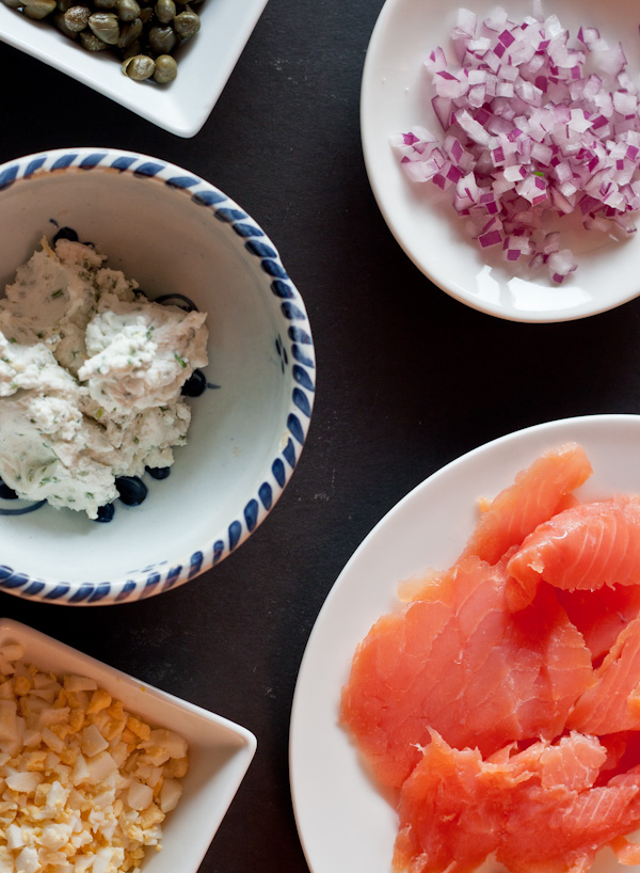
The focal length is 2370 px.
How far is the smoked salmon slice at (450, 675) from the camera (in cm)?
83.6
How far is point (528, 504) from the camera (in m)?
0.835
